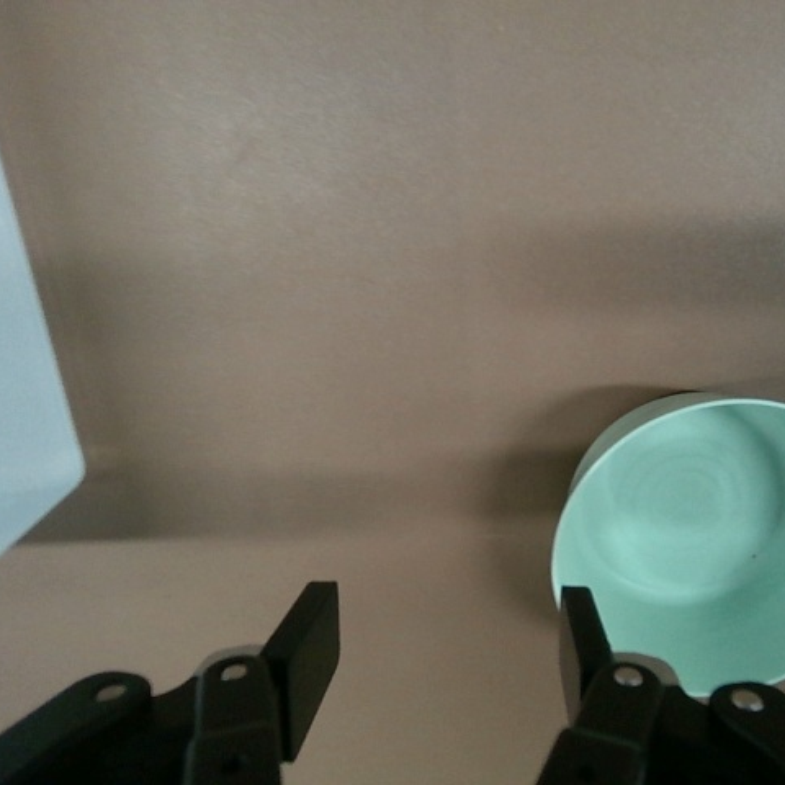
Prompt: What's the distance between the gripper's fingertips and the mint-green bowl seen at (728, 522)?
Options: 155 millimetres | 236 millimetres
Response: 155 millimetres

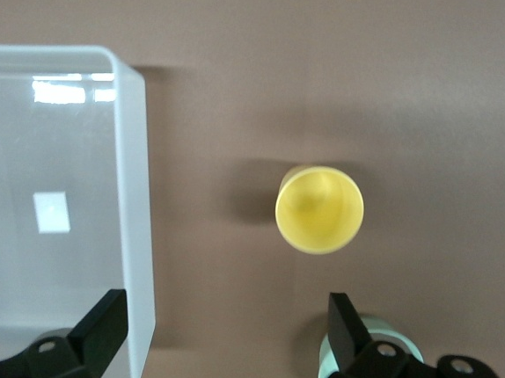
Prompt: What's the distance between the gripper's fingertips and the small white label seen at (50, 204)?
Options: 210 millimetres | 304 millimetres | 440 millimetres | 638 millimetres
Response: 304 millimetres

